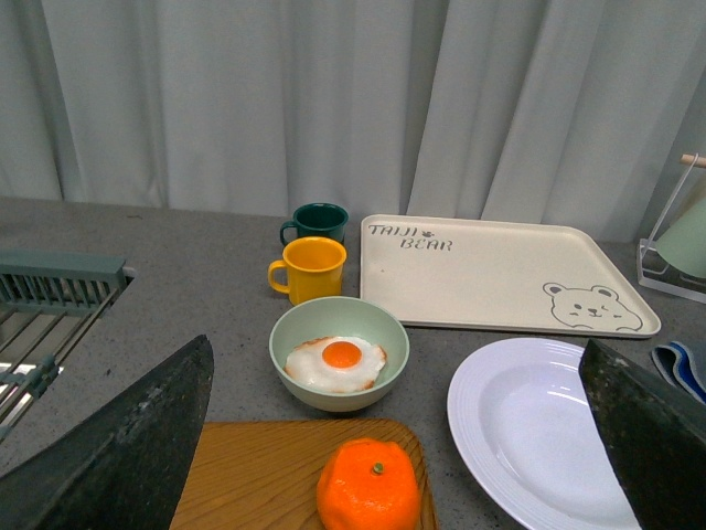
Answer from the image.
Is the plate at (521, 419) farther from the camera than the orange at (366, 488)? Select farther if so, closer if not.
A. closer
B. farther
=> B.
Considering only the image, should the plate at (521, 419) be slid left or right to align with the gripper?
A. left
B. right
=> A.
From the camera's view, to reach the plate at (521, 419), which way must the orange at (366, 488) travel horizontally?
A. left
B. right
=> B.
As seen in this image, should the gripper go down or up to line up with the plate at (521, 419)?
A. down
B. up
=> A.
Gripper should close in on the orange at (366, 488). Down or up in the image?
A. down
B. up
=> A.
